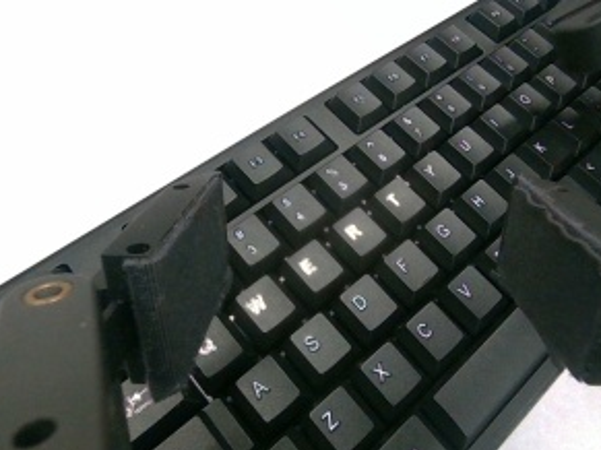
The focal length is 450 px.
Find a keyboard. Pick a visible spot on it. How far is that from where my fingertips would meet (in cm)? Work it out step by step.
Where the fingertips would meet: at (354, 228), depth ≈ 10.8 cm
Keyboard: at (374, 370), depth ≈ 12.5 cm
Ahead = object depth − fingertip depth = 12.5 − 10.8 = 1.7 cm
Right of the fingertips ≈ 0.6 cm
Down from the fingertips ≈ 3.9 cm
Total distance = √(ahead² + right² + down²) = √(1.7² + 0.6² + 3.9²) = 4.3 cm
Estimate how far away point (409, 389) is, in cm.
12.4
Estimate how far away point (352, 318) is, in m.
0.132
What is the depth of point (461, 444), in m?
0.122
